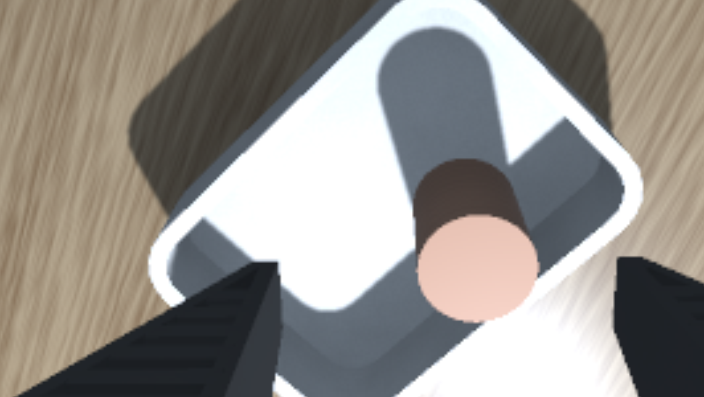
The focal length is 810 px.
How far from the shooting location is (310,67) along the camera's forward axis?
0.628 ft

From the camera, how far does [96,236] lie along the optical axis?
8.42 inches

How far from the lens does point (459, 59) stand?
0.612 feet

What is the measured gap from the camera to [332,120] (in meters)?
0.194

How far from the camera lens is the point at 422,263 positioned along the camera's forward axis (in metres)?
0.174

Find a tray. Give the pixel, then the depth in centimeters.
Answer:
[371, 181], 20.1 centimeters

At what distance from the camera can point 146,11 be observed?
0.617 ft

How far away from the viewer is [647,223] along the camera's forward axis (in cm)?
20.6

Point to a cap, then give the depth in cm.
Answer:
(472, 242), 17.1 cm
